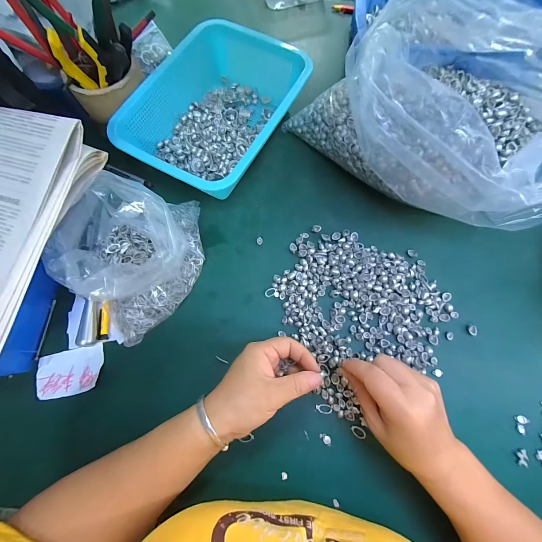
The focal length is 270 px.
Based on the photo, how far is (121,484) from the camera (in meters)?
0.21

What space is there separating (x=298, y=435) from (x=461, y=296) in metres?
0.27

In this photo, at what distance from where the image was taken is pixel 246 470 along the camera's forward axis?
0.29 metres

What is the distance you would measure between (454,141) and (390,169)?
0.07 metres

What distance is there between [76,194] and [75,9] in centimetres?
28.2

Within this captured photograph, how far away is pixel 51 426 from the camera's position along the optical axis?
0.31 meters

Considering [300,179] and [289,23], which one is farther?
[289,23]

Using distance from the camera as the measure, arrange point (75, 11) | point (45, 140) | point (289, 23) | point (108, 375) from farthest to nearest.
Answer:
point (289, 23) > point (75, 11) > point (108, 375) > point (45, 140)

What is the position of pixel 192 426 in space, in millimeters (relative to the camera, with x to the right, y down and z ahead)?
(-69, 136, 234)

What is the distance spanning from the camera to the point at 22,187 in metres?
0.27

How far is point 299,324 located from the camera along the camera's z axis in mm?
340

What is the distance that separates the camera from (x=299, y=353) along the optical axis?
271mm

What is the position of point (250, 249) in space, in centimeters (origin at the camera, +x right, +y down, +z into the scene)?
(-2.9, -3.0, 37.6)

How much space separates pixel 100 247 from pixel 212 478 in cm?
29.4

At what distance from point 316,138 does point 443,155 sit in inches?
6.84

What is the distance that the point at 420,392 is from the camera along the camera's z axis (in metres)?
0.23

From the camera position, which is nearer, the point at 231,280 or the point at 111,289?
the point at 111,289

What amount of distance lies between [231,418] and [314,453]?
0.434ft

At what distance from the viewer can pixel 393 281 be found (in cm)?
34.5

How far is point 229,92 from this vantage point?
0.45 m

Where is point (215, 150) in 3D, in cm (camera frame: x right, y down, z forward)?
(-8.4, -18.4, 40.6)

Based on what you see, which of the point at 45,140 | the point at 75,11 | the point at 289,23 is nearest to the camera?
the point at 45,140

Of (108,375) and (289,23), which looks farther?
(289,23)
